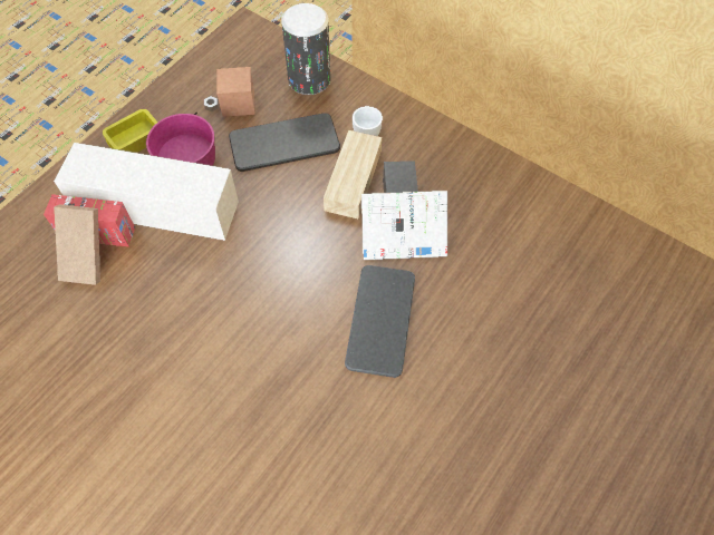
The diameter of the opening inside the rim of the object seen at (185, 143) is 8.9 cm.
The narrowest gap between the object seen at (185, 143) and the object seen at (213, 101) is 4.9 cm.
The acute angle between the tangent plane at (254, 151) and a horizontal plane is 0 deg.
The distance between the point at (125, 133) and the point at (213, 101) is 13.8 cm.
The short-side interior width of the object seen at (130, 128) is 3.8 cm.
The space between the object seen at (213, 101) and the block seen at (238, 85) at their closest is 0.6 cm.
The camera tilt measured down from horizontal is 61 deg.
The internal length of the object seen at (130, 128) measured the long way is 6.3 cm.
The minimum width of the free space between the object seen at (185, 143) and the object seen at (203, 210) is 1.2 cm.
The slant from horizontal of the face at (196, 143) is 0 deg.
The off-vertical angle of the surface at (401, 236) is 44 deg.
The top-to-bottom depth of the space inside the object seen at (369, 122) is 2.4 cm.
